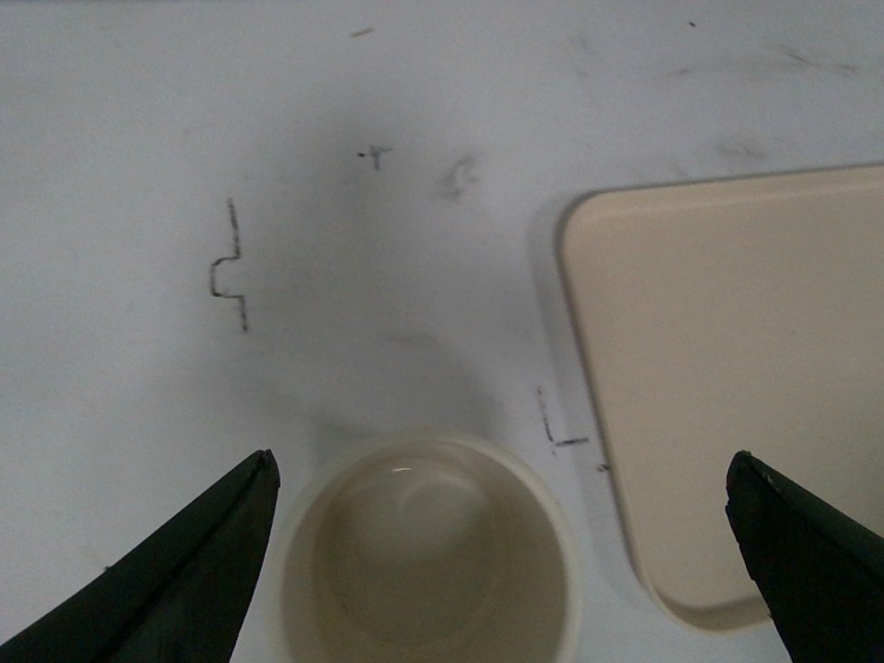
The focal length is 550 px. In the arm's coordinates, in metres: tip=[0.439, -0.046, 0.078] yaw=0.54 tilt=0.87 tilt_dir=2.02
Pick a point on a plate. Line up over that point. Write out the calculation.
Plate: pixel (746, 388)
Going straight down, the gripper lands at: (417, 501)
Offset right in the picture ≈ 0.166 m
Offset up in the picture ≈ 0.058 m
Picture right, in the arm's axes = (cos(yaw), sin(yaw)) = (cos(0.54), sin(0.54)) = (0.858, 0.514)
Picture up, in the arm's axes = (-sin(yaw), cos(yaw)) = (-0.514, 0.858)
Move = offset right × picture right + offset up × picture up = 0.166 × (0.858, 0.514) + 0.058 × (-0.514, 0.858) = (0.113, 0.135) m
Target = tip + move = (0.439, -0.046) + (0.113, 0.135) = (0.552, 0.089) m
Length of the move = √(0.113² + 0.135²) = 0.176 m
Lined up already (within 0.02 m)? 0.176 ≥ 0.02, so no
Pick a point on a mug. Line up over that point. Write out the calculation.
Mug: pixel (430, 554)
Going straight down, the gripper lands at: (417, 501)
Offset right in the picture ≈ 0.006 m
Offset up in the picture ≈ -0.022 m
Picture right, in the arm's axes = (cos(yaw), sin(yaw)) = (cos(0.54), sin(0.54)) = (0.858, 0.514)
Picture up, in the arm's axes = (-sin(yaw), cos(yaw)) = (-0.514, 0.858)
Move = offset right × picture right + offset up × picture up = 0.006 × (0.858, 0.514) + (-0.022) × (-0.514, 0.858) = (0.016, -0.016) m
Target = tip + move = (0.439, -0.046) + (0.016, -0.016) = (0.455, -0.062) m
Length of the move = √(0.016² + (-0.016)²) = 0.023 m
Lined up already (within 0.02 m)? 0.023 ≥ 0.02, so no
